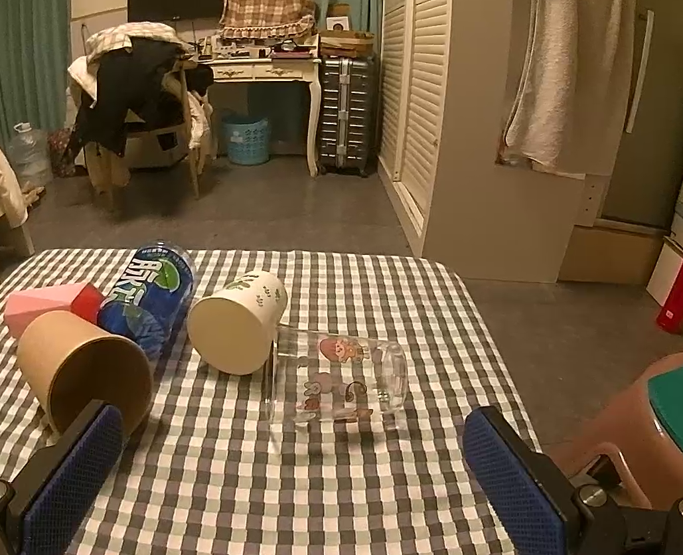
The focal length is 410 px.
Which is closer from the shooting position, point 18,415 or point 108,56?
point 18,415

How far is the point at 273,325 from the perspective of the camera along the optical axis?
1.051ft

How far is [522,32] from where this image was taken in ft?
3.419

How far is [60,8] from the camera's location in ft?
6.709

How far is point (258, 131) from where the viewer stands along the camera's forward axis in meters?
2.434

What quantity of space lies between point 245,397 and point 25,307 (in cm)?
22.4

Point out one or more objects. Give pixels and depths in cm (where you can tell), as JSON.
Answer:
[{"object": "cream cup", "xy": [235, 323], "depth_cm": 30.5}, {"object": "clear glass", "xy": [338, 384]}, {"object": "green-topped stool", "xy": [673, 392]}, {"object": "blue bottle", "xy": [149, 299], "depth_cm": 30.7}]

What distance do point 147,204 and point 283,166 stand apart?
0.937 metres

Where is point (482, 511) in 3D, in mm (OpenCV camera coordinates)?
(100, 155, 232)

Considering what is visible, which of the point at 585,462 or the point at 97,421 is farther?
the point at 585,462

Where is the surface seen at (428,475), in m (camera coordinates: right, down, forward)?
(0.064, 0.136, 0.258)

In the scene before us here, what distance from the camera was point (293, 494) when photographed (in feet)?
0.776

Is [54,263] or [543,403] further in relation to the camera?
[543,403]

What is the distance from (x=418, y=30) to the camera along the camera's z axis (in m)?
1.622

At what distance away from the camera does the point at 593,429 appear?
0.470 m

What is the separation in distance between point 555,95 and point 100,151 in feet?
6.441

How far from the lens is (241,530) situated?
0.209m

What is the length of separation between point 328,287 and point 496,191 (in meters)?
1.067
